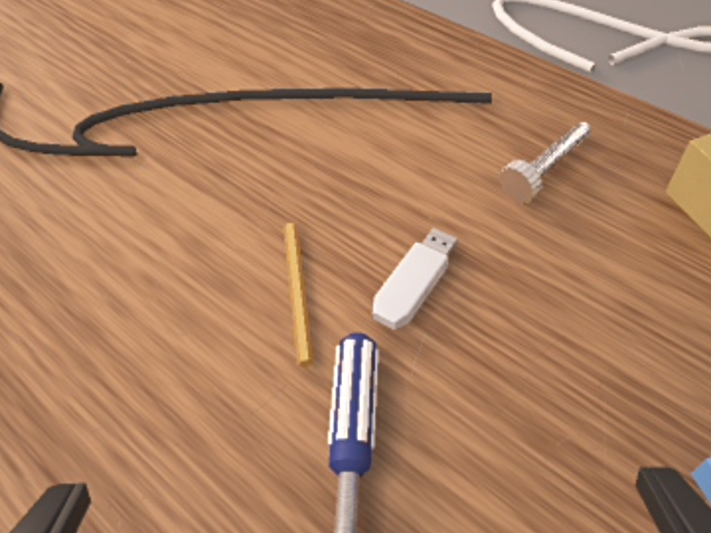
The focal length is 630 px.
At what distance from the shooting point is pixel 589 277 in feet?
0.853

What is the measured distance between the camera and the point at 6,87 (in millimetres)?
363

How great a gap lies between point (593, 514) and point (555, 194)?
0.145 meters

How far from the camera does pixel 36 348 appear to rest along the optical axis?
0.256 metres

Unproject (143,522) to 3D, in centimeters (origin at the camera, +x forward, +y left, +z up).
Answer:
(21.2, 7.1, -8.6)

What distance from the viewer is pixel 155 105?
0.340 metres

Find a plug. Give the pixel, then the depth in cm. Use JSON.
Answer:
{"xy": [413, 279], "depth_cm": 25.5}

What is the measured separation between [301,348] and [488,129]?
156 mm

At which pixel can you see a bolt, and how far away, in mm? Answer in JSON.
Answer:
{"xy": [528, 176], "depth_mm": 272}

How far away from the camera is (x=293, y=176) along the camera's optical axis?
30.7cm

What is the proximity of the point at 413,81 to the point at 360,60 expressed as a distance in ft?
0.120

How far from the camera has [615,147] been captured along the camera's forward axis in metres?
0.306

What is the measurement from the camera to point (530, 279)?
0.857ft

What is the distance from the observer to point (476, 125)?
321 millimetres

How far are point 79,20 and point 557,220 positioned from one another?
1.049 feet

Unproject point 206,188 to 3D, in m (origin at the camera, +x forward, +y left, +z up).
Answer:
(0.305, 0.072, 0.038)

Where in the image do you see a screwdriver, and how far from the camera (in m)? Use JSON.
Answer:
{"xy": [350, 470], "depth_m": 0.205}
